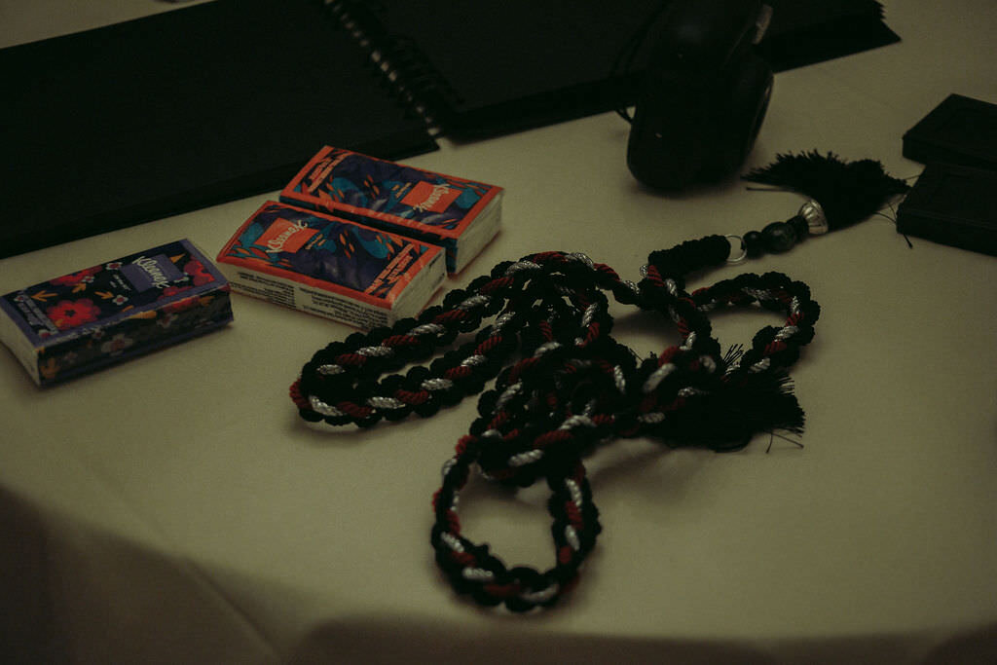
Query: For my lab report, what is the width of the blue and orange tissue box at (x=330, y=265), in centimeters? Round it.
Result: Around 5 cm across.
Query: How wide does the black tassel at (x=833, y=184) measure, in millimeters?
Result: 37 mm or so.
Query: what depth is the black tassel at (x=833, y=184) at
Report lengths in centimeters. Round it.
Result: 79 cm from the camera.
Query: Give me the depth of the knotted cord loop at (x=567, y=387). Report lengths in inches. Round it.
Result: The camera is 25 in from the knotted cord loop at (x=567, y=387).
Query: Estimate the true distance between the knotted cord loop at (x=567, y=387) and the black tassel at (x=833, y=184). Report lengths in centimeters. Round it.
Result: Somewhere around 23 cm.
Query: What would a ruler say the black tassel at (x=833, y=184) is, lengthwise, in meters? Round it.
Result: close to 0.08 m
